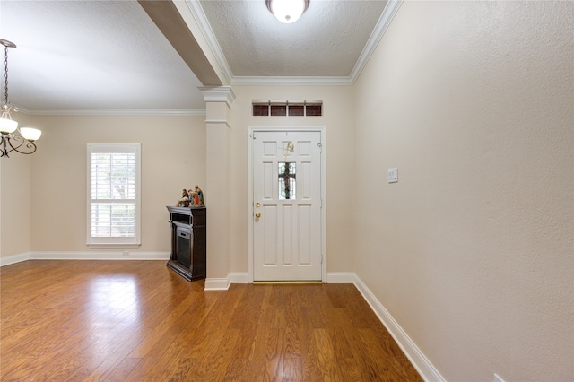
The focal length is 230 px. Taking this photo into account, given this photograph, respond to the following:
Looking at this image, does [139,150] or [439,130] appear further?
[139,150]

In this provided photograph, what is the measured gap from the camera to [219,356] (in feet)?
5.55

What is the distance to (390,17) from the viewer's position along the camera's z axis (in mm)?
1924

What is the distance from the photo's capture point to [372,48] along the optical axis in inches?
91.7

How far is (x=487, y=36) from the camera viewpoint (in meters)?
0.99

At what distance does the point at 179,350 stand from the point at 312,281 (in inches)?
68.7

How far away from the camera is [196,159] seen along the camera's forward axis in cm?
425

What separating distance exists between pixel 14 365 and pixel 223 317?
4.75ft

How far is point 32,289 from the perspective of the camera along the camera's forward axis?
114 inches

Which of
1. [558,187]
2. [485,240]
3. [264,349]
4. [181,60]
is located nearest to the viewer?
[558,187]

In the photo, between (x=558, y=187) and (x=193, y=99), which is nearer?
(x=558, y=187)

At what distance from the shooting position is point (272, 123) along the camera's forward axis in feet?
10.0

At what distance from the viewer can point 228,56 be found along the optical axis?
261 centimetres

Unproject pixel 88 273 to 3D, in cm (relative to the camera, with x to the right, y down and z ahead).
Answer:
(-305, 127, 348)

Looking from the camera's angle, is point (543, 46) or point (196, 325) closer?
point (543, 46)

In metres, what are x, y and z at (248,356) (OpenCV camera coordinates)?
(-0.28, 1.23, 1.69)

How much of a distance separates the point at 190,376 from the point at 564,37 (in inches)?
95.5

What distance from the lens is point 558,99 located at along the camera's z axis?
2.43ft

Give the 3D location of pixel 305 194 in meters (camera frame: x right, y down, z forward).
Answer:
(0.25, 0.04, 3.08)

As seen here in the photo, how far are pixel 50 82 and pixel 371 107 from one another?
4.35m

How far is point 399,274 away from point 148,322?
7.58ft

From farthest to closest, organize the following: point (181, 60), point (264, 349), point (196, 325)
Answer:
point (181, 60), point (196, 325), point (264, 349)

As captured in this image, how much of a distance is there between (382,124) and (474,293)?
1555 millimetres
